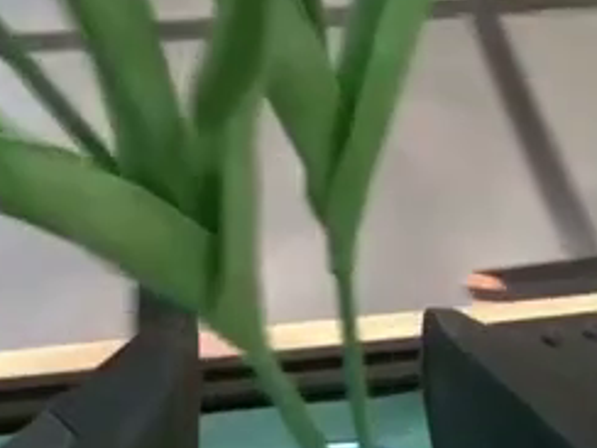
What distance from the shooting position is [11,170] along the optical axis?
159 millimetres

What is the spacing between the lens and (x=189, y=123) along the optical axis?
6.80 inches

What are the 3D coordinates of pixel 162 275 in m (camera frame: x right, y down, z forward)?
(-0.031, 0.011, 0.179)

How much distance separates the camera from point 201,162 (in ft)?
0.572

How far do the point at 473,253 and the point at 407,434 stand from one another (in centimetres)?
118.4

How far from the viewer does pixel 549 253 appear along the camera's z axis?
59.74 inches

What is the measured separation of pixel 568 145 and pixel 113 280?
96.4 cm

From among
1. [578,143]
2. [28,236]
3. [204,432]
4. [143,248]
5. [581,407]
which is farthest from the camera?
[578,143]

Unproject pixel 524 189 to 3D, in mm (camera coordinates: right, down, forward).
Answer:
(446, -69, 1608)

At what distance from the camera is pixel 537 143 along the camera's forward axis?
1681mm

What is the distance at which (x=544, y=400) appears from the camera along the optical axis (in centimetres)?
7.9

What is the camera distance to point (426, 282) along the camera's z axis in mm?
1468

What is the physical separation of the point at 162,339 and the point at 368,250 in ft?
4.654

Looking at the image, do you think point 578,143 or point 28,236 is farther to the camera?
point 578,143

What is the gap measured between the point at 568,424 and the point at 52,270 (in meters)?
1.454

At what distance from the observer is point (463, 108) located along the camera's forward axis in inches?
68.20

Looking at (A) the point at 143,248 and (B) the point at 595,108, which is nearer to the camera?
(A) the point at 143,248
